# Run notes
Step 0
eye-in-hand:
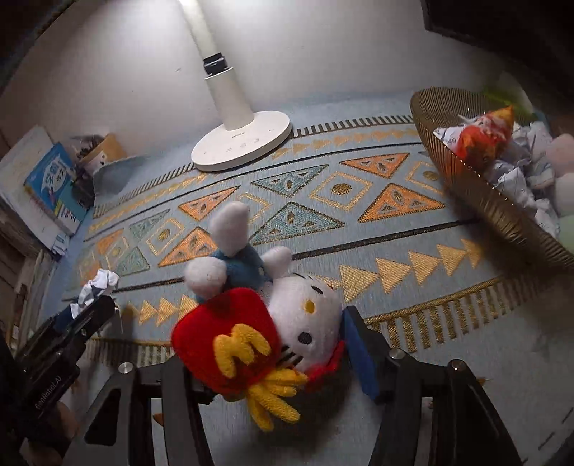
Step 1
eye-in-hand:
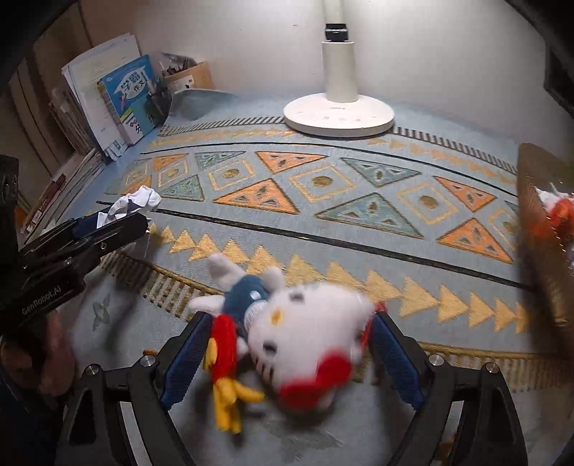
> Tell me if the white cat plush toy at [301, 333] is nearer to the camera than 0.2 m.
yes
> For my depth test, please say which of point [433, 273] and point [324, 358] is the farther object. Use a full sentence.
Of point [433, 273] and point [324, 358], the one with the larger depth is point [433, 273].
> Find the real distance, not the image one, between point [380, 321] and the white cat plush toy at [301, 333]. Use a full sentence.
The straight-line distance between point [380, 321] and the white cat plush toy at [301, 333] is 0.04 m.
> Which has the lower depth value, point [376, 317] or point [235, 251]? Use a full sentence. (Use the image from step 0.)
Between point [235, 251] and point [376, 317], the nearer to the camera turns out to be point [235, 251].
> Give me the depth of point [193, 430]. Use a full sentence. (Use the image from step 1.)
The estimated depth of point [193, 430] from the camera is 0.09 m.
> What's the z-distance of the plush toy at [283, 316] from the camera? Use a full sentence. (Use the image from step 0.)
Seen from the camera, the plush toy at [283, 316] lies at a depth of 0.08 m.
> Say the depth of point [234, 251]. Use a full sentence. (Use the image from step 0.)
Relative to the camera, point [234, 251] sits at a depth of 0.08 m.
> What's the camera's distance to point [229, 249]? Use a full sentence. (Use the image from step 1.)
Point [229, 249] appears at a camera distance of 0.16 m.
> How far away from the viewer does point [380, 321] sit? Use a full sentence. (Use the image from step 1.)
The z-distance from the camera to point [380, 321] is 0.10 m.
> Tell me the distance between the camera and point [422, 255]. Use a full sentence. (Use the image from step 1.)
Point [422, 255] sits 0.14 m from the camera.
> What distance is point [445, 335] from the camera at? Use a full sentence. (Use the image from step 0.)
Seen from the camera, point [445, 335] lies at a depth of 0.11 m.
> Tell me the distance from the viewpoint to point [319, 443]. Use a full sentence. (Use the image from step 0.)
From the look of it, point [319, 443] is 0.09 m from the camera.
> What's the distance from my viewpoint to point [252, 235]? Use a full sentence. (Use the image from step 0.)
The camera sees point [252, 235] at a depth of 0.19 m.
